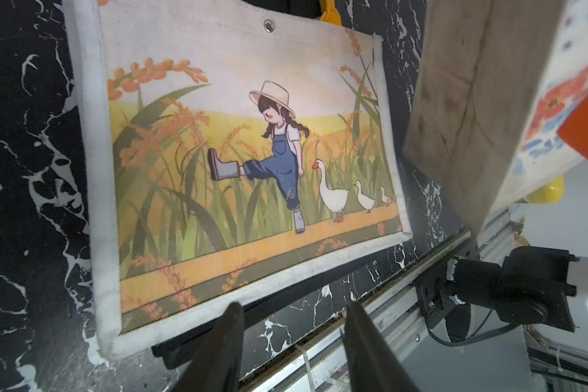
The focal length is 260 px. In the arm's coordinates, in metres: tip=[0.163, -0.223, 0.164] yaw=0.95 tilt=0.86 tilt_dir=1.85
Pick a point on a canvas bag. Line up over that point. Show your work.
Canvas bag: pixel (196, 242)
Where the gripper would land: (197, 263)
Error right in the image ~ -0.002 m
Error up in the image ~ 0.015 m
Image right, in the arm's axes = (cos(yaw), sin(yaw)) = (cos(0.95), sin(0.95)) = (0.582, 0.813)
Image up, in the arm's axes = (-sin(yaw), cos(yaw)) = (-0.813, 0.582)
Move = error right * image right + error up * image up = -0.002 * (0.582, 0.813) + 0.015 * (-0.813, 0.582) = (-0.013, 0.007) m
Target = tip + move = (0.163, -0.223) + (-0.013, 0.007) = (0.150, -0.216) m
Length of the move = sqrt((-0.013)**2 + 0.007**2) = 0.015 m
Lined up before moving (within 0.02 m)? 0.015 < 0.02, so yes
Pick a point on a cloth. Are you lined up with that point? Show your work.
Cloth: pixel (279, 166)
Where the gripper would land: (197, 263)
Error right in the image ~ 0.072 m
Error up in the image ~ 0.076 m
Image right, in the arm's axes = (cos(yaw), sin(yaw)) = (cos(0.95), sin(0.95)) = (0.582, 0.813)
Image up, in the arm's axes = (-sin(yaw), cos(yaw)) = (-0.813, 0.582)
Move = error right * image right + error up * image up = 0.072 * (0.582, 0.813) + 0.076 * (-0.813, 0.582) = (-0.020, 0.103) m
Target = tip + move = (0.163, -0.223) + (-0.020, 0.103) = (0.143, -0.120) m
Length of the move = sqrt((-0.020)**2 + 0.103**2) = 0.105 m
Lined up (within 0.02 m)? 0.105 >= 0.02, so no
